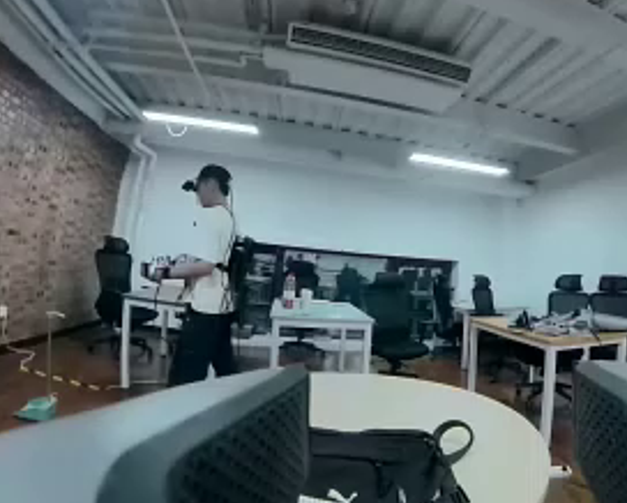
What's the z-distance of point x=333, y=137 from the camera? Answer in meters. about 4.58 m
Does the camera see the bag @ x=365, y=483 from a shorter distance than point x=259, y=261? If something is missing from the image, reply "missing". yes
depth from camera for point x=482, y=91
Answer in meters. about 2.96 m
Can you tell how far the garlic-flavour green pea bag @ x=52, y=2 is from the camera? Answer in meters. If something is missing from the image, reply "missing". missing
